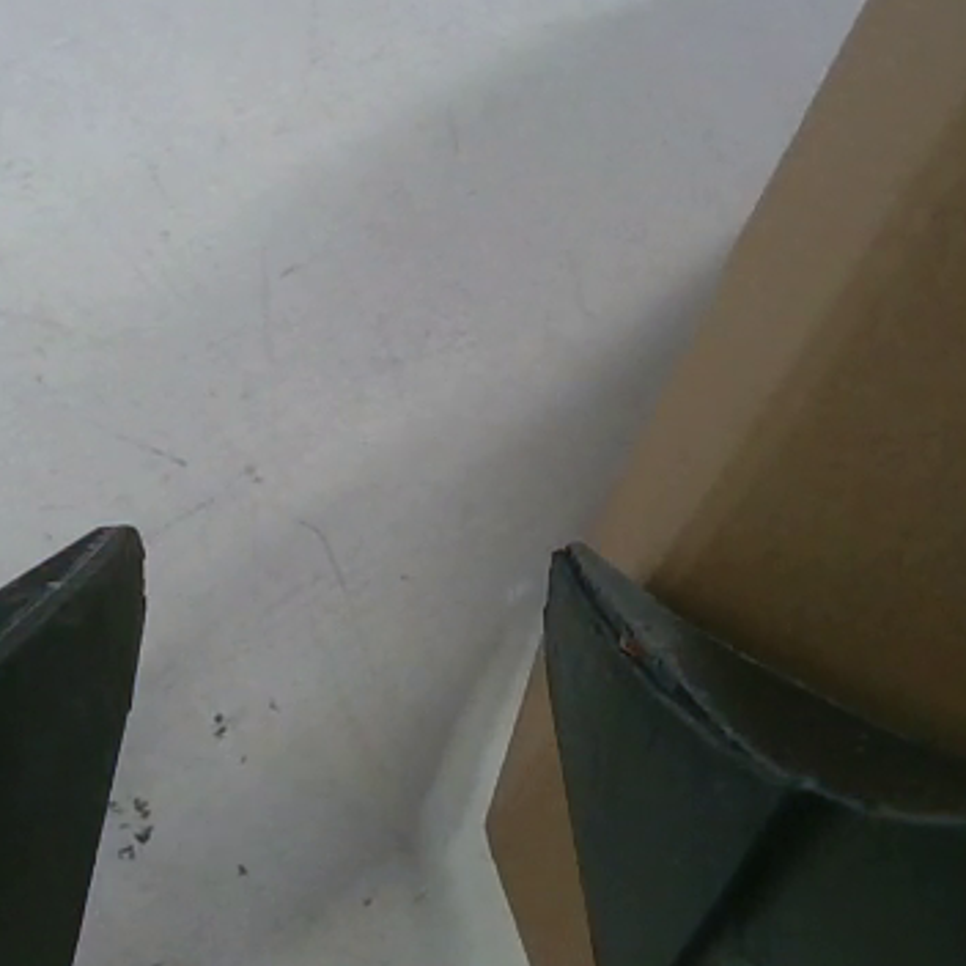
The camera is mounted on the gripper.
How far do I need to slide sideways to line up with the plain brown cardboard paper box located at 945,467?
Approximately 0.062m right.

